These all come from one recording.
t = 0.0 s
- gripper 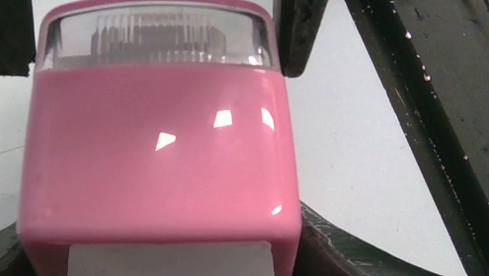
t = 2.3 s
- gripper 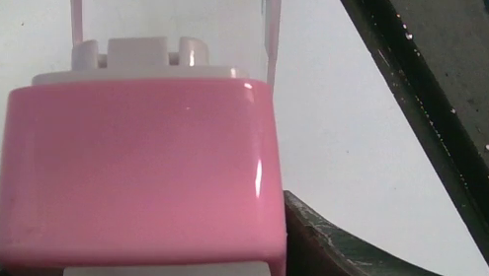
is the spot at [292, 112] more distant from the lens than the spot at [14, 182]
Yes
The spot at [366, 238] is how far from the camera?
Somewhere near 26 centimeters.
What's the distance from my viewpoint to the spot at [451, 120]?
It's 29 centimeters away.
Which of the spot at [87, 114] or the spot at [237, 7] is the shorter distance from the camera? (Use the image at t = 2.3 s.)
Should be the spot at [87, 114].
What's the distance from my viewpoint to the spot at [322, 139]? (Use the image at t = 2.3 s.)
Close to 27 centimeters.
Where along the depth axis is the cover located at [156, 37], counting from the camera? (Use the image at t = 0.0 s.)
I'd estimate 6 centimeters.
